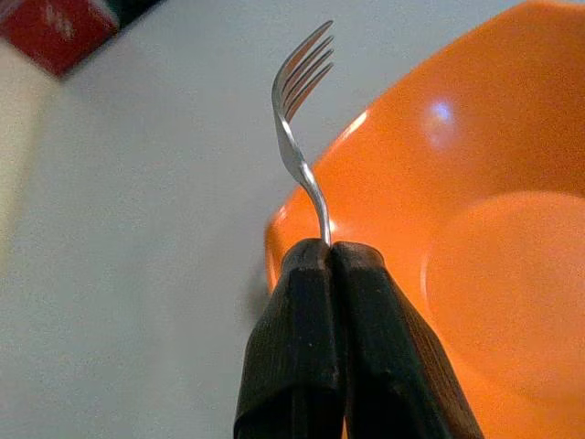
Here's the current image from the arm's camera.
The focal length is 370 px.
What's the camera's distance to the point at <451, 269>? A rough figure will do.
17 centimeters

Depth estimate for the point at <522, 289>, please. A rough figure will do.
15 centimeters

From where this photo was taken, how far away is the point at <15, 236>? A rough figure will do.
42 centimeters

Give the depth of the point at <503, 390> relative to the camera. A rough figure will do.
14 centimeters

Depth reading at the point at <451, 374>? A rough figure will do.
6 centimeters

